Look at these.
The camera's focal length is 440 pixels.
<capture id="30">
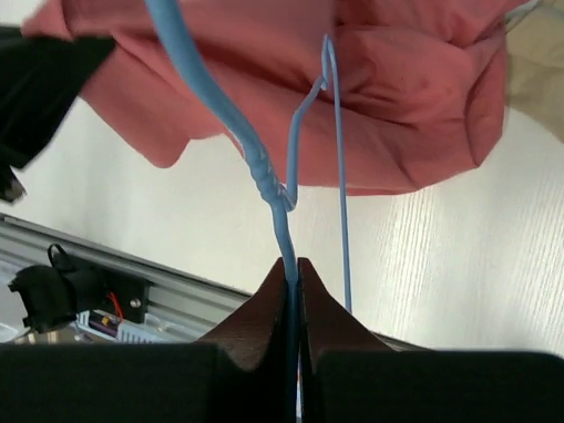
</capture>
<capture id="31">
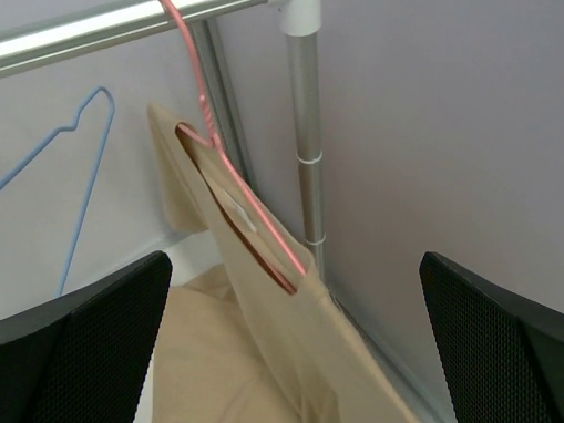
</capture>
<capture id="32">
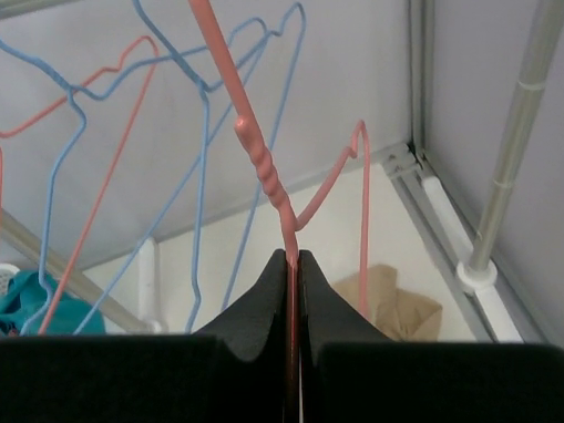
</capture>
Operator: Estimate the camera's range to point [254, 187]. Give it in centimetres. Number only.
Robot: 79.6
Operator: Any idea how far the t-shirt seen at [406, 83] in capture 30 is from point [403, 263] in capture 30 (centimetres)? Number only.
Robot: 20.8
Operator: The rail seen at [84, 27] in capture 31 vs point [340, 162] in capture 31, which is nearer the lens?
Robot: rail seen at [84, 27] in capture 31
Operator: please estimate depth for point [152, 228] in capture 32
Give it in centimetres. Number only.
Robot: 79.1
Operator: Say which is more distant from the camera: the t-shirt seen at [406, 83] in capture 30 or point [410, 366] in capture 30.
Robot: t-shirt seen at [406, 83] in capture 30
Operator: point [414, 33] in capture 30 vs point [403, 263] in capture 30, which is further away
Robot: point [403, 263] in capture 30
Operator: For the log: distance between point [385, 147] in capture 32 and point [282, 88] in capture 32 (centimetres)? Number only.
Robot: 25.7
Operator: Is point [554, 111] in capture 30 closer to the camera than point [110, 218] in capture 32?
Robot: yes
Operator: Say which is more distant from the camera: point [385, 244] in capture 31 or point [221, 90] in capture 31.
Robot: point [221, 90] in capture 31
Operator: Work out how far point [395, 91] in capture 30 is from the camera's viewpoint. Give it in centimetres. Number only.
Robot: 39.0
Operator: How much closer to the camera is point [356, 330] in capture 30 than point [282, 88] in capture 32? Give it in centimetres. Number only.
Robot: 56.6
